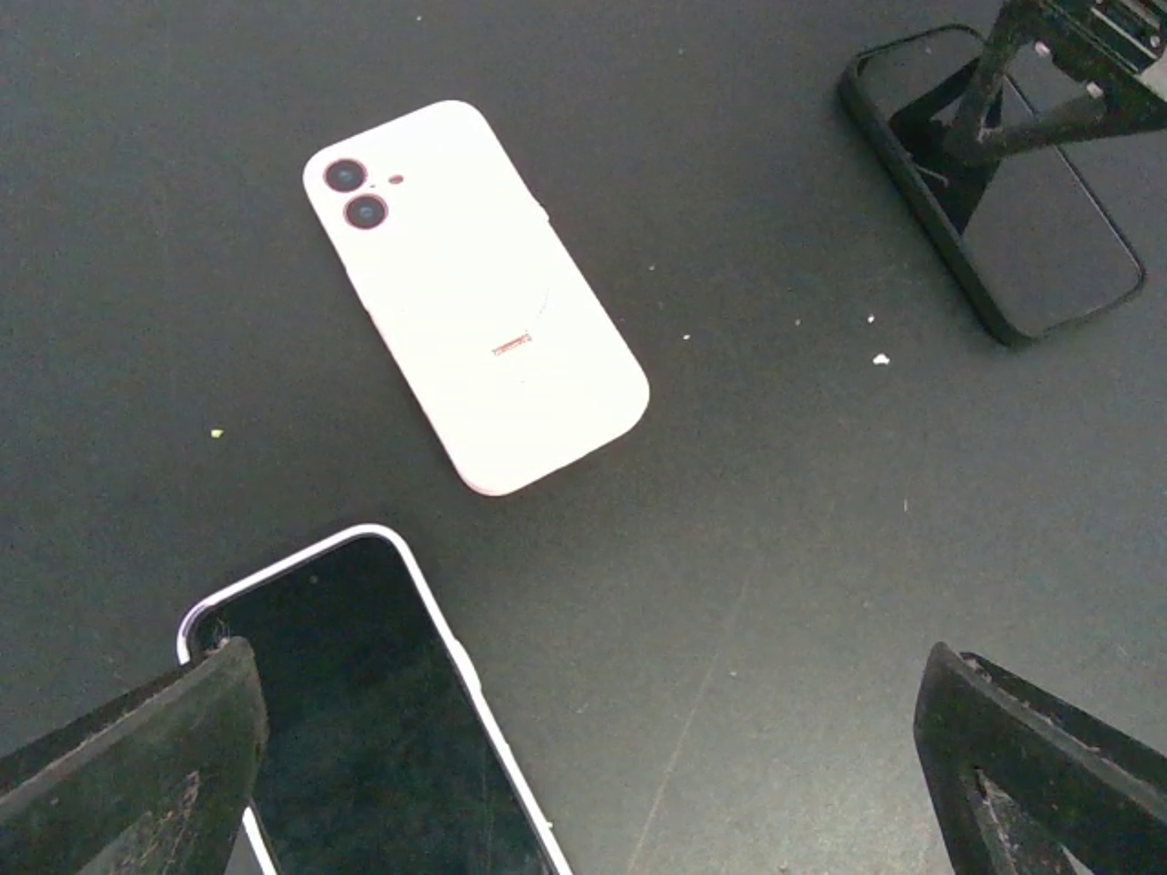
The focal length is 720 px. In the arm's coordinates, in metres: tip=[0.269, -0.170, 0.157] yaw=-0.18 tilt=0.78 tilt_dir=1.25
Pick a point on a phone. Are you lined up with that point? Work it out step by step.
Phone: at (524, 378)
Spot straight below the gripper: (531, 685)
Gap right in the image ≈ -0.007 m
Gap up in the image ≈ 0.105 m
Image right, in the arm's axes = (cos(yaw), sin(yaw)) = (cos(-0.18), sin(-0.18)) = (0.984, -0.179)
Image up, in the arm's axes = (-sin(yaw), cos(yaw)) = (0.179, 0.984)
Move = gap right × image right + gap up × image up = -0.007 × (0.984, -0.179) + 0.105 × (0.179, 0.984) = (0.012, 0.105) m
Goal = tip + move = (0.269, -0.170) + (0.012, 0.105) = (0.281, -0.065) m
Distance to move = √(0.012² + 0.105²) = 0.106 m
Lined up (within 0.02 m)? 0.106 ≥ 0.02, so no
